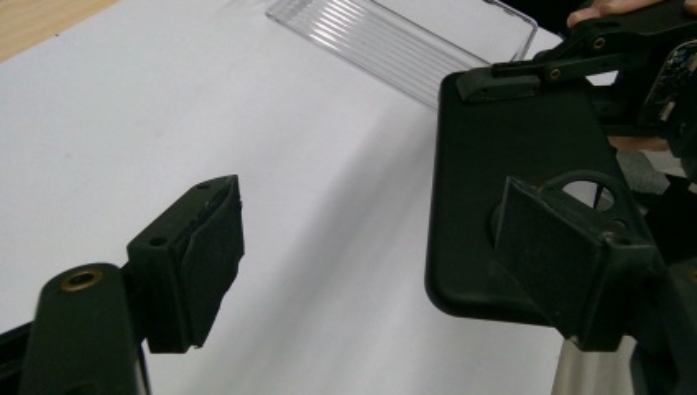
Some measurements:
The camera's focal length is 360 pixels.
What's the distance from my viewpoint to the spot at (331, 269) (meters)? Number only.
0.262
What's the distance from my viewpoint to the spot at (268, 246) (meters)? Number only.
0.261
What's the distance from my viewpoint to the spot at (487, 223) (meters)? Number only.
0.138
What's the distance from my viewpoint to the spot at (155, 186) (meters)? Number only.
0.266
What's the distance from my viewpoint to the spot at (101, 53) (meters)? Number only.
0.317
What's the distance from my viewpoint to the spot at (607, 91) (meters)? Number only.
0.198
